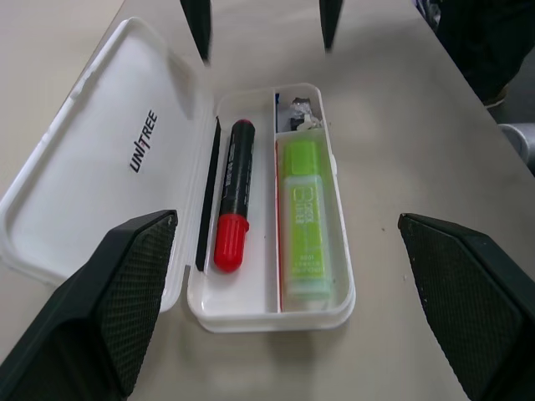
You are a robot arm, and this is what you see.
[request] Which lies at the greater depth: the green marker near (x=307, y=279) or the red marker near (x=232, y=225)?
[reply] The red marker sits farther back.
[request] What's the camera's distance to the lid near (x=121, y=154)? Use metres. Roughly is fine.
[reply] Its depth is about 0.17 metres.
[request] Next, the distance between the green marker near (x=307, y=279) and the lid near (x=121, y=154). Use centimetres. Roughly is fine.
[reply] It comes to 12 centimetres.
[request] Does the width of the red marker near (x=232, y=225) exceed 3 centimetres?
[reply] no
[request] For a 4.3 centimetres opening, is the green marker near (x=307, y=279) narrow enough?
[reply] yes
